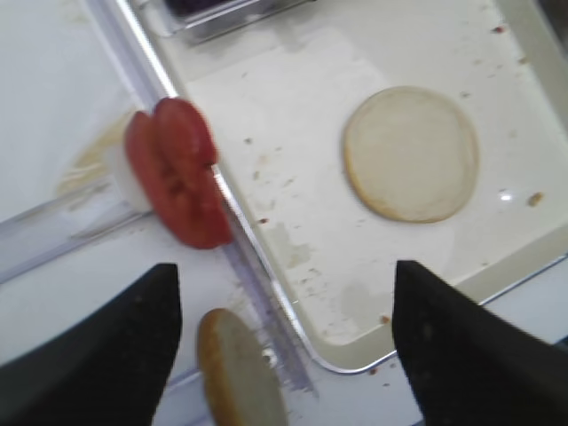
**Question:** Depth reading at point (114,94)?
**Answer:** around 281 millimetres

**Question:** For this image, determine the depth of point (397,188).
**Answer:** around 301 millimetres

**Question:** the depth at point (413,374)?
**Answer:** around 106 millimetres

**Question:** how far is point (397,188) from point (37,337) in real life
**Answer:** around 250 millimetres

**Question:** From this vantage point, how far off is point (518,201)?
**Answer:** around 311 millimetres

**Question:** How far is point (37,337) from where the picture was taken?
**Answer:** around 271 millimetres

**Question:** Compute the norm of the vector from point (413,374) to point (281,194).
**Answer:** around 193 millimetres

